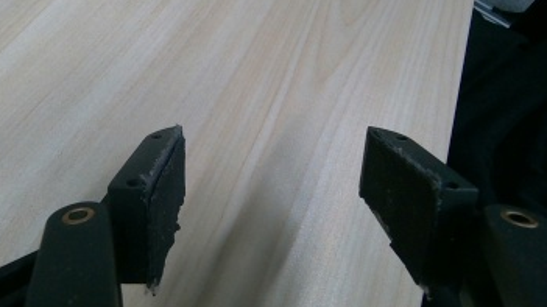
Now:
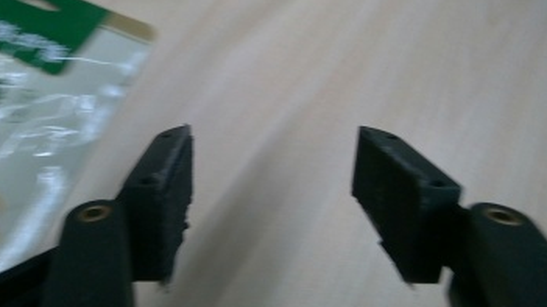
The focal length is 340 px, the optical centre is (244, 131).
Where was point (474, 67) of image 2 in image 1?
[346, 20]
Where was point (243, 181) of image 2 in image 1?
[39, 186]
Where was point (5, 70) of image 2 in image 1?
out of view
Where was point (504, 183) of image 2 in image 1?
hidden
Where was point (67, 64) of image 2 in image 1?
out of view
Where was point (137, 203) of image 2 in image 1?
on the gripper
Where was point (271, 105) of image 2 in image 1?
[85, 82]
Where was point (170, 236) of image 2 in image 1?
on the gripper
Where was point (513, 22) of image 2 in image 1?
out of view
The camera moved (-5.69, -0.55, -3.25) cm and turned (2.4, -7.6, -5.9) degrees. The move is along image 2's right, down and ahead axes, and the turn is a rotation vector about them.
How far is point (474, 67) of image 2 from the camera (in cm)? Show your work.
Same point in image 1: (346, 20)
Lens distortion: small
Without the rotation = (346, 20) rotated by (-2.4, 7.6, 5.9) degrees = (407, 44)
Shift in x = 407 − 474 = -67 px
Pixels from centre = 407 − 244 = 163 px
Depth = (focal length × move right − pixels from centre × move ahead) / shift = (340 × (-5.69) − 163 × (-3.25)) / (-67) = (-1934.6 − (-529.75)) / (-67) = -1404.85 / (-67) = 21.0 cm
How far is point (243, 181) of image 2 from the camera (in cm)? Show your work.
Same point in image 1: (39, 186)
Lens distortion: small
Without the rotation = (39, 186) rotated by (-2.4, 7.6, 5.9) degrees = (90, 179)
Shift in x = 90 − 243 = -153 px
Pixels from centre = 90 − 244 = -154 px
Depth = (focal length × move right − pixels from centre × move ahead) / shift = (340 × (-5.69) − (-154) × (-3.25)) / (-153) = (-1934.6 − 500.5) / (-153) = -2435.1 / (-153) = 15.9 cm
